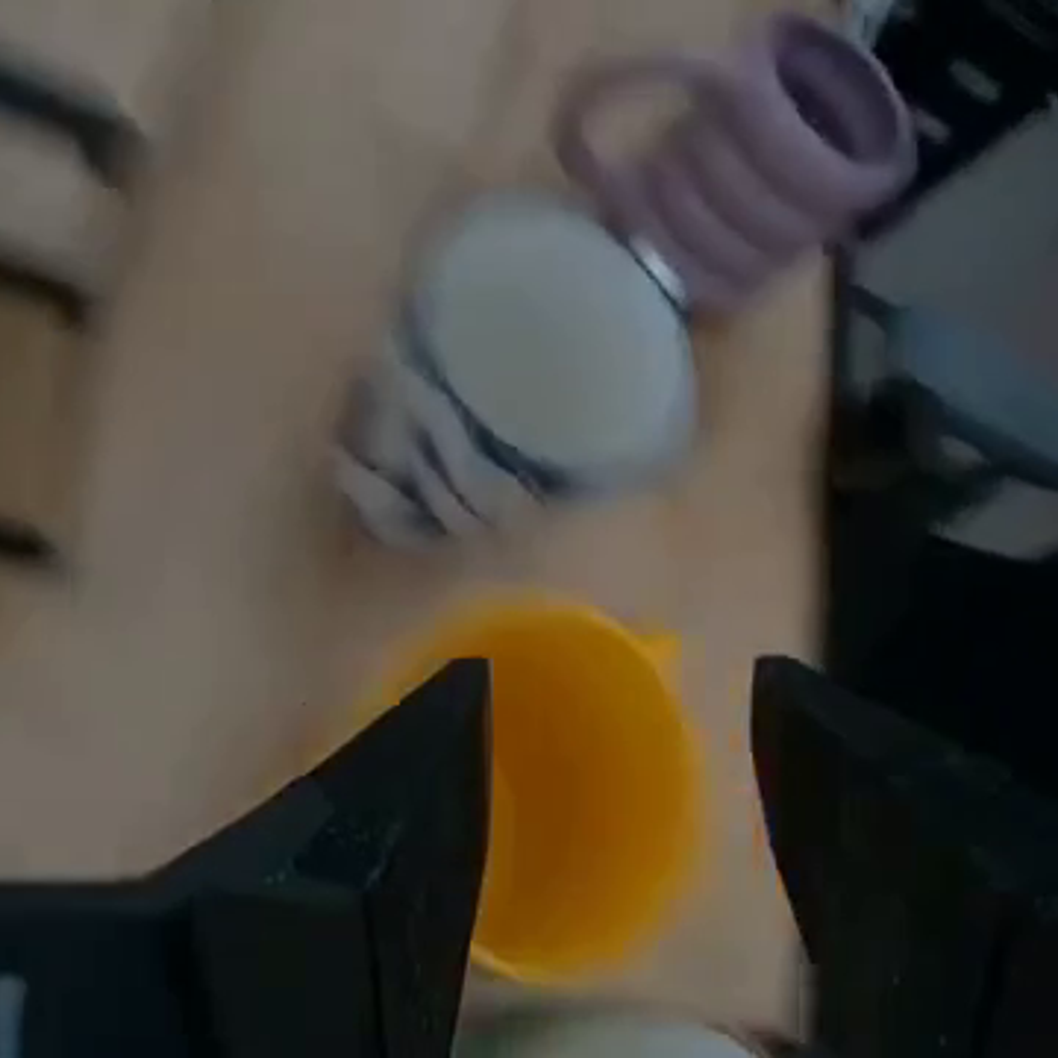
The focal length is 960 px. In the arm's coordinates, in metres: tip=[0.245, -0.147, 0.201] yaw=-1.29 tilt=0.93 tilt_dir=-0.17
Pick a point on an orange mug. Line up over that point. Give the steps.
Orange mug: at (571, 777)
Going straight down, the gripper lands at: (214, 879)
Gap right in the image ≈ 0.079 m
Gap up in the image ≈ 0.026 m
Image right, in the arm's axes = (cos(yaw), sin(yaw)) = (cos(-1.29), sin(-1.29)) = (0.277, -0.961)
Image up, in the arm's axes = (-sin(yaw), cos(yaw)) = (0.961, 0.277)
Move = gap right × image right + gap up × image up = 0.079 × (0.277, -0.961) + 0.026 × (0.961, 0.277) = (0.047, -0.069) m
New position = tip + move = (0.245, -0.147) + (0.047, -0.069) = (0.292, -0.216) m
Distance to move = √(0.047² + (-0.069)²) = 0.083 m
Lined up to begin with (within 0.02 m)? 0.083 ≥ 0.02, so no
